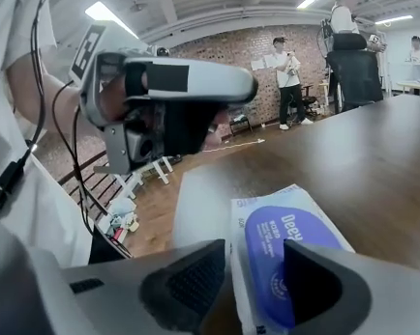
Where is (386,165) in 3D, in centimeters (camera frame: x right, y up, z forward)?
(28.4, 0.5, 12.8)

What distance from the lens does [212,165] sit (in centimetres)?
39.6

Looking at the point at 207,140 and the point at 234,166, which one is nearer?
the point at 207,140

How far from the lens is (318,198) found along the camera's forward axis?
162 mm

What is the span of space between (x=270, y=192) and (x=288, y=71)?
114.68 inches

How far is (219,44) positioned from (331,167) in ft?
12.208

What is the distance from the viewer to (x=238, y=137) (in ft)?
10.805

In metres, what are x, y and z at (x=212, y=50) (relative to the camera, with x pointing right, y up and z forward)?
(-0.089, 2.596, 2.776)

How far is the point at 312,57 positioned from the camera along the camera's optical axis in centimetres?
270.9

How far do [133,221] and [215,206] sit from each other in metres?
1.998

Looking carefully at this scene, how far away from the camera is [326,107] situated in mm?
2871

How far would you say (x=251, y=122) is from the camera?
3.444 m

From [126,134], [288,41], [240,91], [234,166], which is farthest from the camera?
[288,41]

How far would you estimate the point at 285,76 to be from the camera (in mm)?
2211

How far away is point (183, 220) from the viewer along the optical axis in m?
0.258

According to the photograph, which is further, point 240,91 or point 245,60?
point 245,60

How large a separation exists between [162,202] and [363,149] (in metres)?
2.242
